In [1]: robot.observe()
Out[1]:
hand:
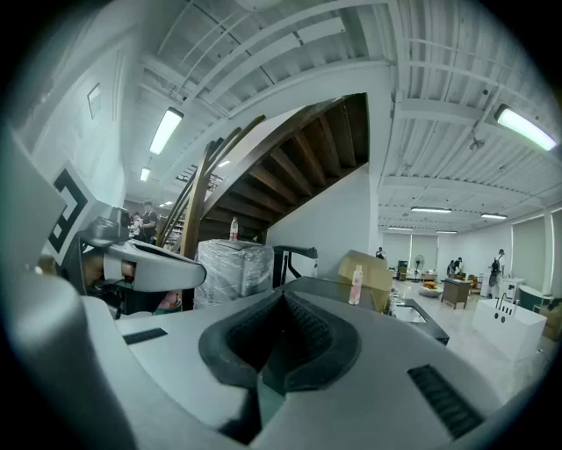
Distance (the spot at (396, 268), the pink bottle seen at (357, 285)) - 5.83 m
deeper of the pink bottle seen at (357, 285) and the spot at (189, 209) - The spot at (189, 209)
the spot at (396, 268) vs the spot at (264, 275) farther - The spot at (396, 268)
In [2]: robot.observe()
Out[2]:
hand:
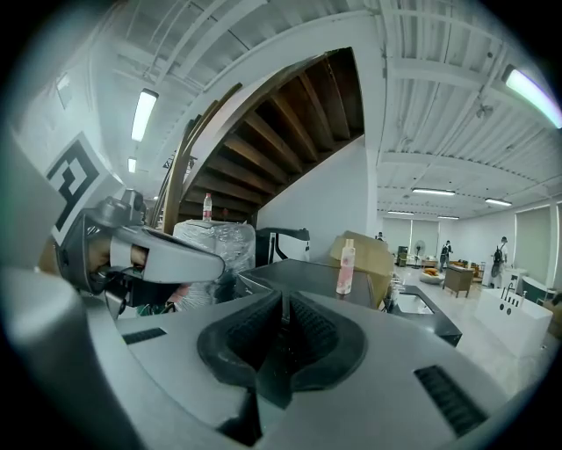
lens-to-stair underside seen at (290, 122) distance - 1.07 m
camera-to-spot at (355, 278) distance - 0.64 m
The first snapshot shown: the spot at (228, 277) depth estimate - 0.95 m
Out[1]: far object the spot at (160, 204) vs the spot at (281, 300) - The spot at (160, 204)
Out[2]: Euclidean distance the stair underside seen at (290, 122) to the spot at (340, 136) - 0.88 m
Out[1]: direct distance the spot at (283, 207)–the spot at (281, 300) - 2.15 m
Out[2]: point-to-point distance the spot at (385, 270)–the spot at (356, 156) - 1.53 m
